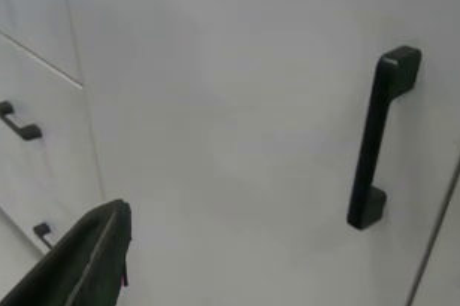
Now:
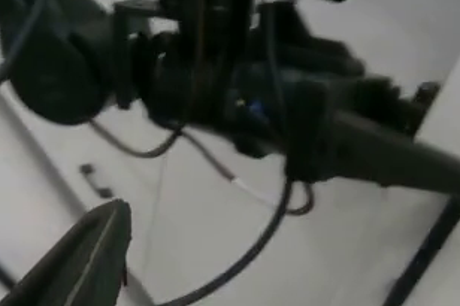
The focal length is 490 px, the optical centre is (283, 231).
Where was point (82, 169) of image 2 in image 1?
[37, 230]
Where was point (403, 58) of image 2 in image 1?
[342, 19]
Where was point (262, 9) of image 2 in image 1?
out of view
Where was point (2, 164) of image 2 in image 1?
out of view
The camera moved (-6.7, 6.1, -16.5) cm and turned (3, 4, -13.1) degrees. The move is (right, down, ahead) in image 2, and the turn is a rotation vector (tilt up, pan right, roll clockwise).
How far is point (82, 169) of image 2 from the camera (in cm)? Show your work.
In image 1: (37, 230)
Lens distortion: small
Corrected for the turn = (37, 230) rotated by (-3, -4, 13.1) degrees = (-3, 194)
Parallax in x = -3 − 82 = -85 px
Pixels from centre = -3 − 283 = -286 px
Depth = (focal length × move right − pixels from centre × move ahead) ÷ parallax = (490 × (-6.7) − (-286) × (-16.5)) ÷ (-85) = (-3283 − 4719) ÷ (-85) = -8002 ÷ (-85) = 94.1 cm
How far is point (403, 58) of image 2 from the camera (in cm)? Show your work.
In image 1: (342, 19)
Lens distortion: small
Corrected for the turn = (342, 19) rotated by (-3, -4, 13.1) degrees = (349, 65)
Parallax in x = 349 − 403 = -54 px
Pixels from centre = 349 − 283 = 66 px
Depth = (focal length × move right − pixels from centre × move ahead) ÷ parallax = (490 × (-6.7) − 66 × (-16.5)) ÷ (-54) = (-3283 − (-1089)) ÷ (-54) = -2194 ÷ (-54) = 40.6 cm
